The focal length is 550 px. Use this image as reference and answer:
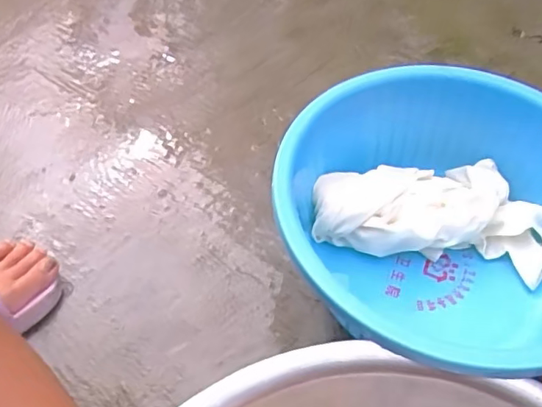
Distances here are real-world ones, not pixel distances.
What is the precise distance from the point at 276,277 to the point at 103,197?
0.800ft

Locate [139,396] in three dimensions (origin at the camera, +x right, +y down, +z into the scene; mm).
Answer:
(-125, 184, 548)

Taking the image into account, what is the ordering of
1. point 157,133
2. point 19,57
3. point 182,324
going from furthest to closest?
1. point 19,57
2. point 157,133
3. point 182,324

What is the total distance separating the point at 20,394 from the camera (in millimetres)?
298

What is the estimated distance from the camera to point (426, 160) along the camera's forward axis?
2.201 feet

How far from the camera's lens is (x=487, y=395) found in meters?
0.410

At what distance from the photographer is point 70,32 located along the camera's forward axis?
3.014ft

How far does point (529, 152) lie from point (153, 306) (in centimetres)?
44.9

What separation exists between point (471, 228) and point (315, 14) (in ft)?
1.884

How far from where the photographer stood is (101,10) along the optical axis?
97.9cm

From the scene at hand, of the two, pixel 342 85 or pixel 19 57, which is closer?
pixel 342 85

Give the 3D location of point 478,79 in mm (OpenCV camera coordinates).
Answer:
(237, -141, 607)

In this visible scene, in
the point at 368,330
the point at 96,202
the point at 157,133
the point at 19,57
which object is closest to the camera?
the point at 368,330

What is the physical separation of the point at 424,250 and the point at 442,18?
0.607 m

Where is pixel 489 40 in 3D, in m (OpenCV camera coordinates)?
(0.394, -0.293, 0.954)

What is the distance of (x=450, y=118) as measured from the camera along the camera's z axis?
0.640 metres

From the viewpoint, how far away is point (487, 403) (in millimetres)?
412

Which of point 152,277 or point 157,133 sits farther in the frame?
point 157,133

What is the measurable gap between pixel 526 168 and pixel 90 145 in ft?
1.831

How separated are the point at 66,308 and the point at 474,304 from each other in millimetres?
440

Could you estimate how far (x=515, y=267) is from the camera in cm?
61.7

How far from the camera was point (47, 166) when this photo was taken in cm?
72.9

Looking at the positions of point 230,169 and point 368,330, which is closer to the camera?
point 368,330
